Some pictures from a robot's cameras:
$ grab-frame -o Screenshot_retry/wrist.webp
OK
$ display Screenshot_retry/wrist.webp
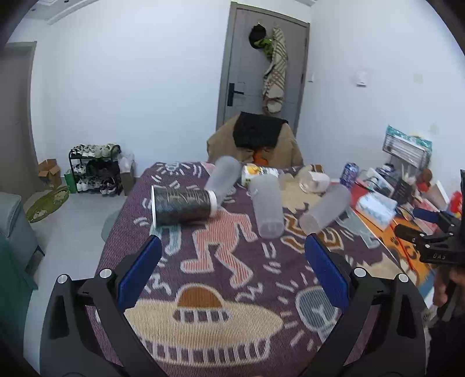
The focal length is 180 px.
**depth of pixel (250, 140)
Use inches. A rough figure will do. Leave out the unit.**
42

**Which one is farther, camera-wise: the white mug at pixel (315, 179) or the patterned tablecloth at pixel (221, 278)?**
white mug

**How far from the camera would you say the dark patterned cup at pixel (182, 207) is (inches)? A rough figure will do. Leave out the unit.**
14

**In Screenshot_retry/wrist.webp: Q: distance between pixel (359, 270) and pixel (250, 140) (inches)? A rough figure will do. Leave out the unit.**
42

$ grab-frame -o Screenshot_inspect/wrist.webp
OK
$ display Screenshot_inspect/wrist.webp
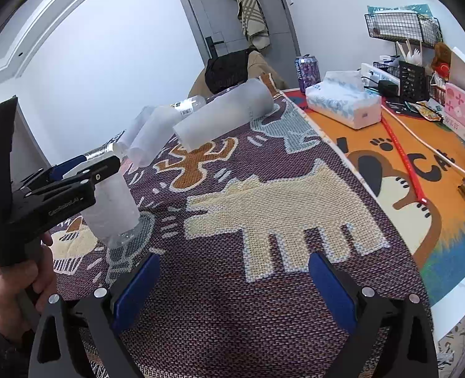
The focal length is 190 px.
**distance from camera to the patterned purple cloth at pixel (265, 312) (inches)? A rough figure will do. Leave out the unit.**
5

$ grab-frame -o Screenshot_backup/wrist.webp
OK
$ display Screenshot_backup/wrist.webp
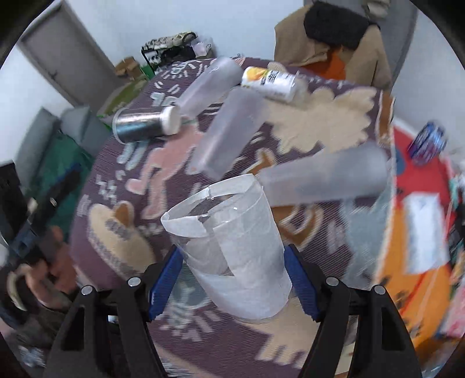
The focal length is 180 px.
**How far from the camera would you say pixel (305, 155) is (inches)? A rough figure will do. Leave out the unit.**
11

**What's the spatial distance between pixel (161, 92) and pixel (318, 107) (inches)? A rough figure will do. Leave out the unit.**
16

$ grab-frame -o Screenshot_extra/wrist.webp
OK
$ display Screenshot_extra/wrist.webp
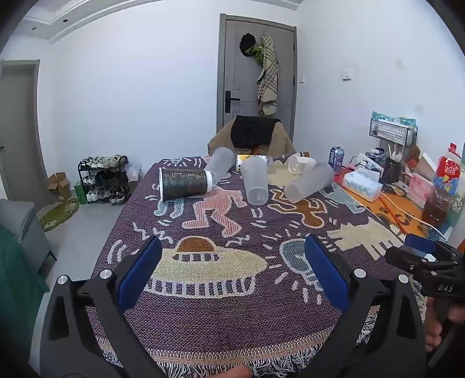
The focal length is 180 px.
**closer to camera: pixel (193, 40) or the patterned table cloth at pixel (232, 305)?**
patterned table cloth at pixel (232, 305)

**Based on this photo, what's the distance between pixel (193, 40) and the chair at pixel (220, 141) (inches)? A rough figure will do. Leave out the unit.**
49

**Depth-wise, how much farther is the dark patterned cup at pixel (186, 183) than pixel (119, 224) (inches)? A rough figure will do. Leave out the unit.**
5

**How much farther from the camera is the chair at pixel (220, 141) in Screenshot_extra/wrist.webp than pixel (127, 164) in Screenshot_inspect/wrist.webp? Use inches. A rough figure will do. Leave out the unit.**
32

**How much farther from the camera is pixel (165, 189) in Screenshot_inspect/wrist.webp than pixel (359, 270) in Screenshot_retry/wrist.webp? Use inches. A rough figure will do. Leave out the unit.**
8

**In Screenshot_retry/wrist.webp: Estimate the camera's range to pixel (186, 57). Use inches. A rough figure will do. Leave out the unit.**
53

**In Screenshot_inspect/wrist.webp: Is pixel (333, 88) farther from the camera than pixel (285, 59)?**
no

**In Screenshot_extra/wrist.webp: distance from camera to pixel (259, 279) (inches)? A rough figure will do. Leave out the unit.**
10

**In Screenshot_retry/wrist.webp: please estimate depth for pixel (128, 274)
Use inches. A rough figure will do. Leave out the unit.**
3

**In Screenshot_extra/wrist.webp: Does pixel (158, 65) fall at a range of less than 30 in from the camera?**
no

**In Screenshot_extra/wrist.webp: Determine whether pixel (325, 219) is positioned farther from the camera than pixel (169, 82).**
no

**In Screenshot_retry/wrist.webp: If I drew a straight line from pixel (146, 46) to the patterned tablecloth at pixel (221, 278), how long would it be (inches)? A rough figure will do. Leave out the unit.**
76

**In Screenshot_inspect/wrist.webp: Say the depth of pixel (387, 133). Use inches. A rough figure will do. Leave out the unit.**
10

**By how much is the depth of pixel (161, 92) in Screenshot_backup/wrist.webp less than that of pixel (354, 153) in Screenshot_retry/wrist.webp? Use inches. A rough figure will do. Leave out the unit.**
26

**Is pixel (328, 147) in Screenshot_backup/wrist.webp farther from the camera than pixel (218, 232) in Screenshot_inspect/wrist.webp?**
yes

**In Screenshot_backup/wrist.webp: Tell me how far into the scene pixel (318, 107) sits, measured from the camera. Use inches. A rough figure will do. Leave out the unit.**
12

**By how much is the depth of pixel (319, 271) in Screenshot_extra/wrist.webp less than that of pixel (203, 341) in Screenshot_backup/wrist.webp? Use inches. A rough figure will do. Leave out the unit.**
5

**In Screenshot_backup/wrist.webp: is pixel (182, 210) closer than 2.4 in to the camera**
no

